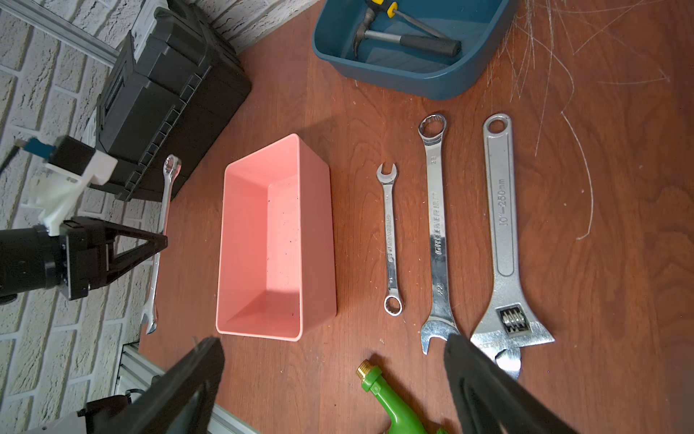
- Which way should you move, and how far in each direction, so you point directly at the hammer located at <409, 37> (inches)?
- right by 4 inches, then up by 6 inches
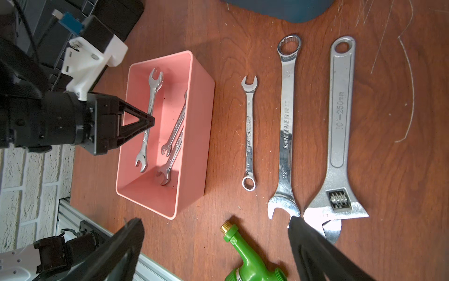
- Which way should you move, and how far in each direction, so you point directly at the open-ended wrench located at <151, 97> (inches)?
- left by 5 inches, then up by 1 inch
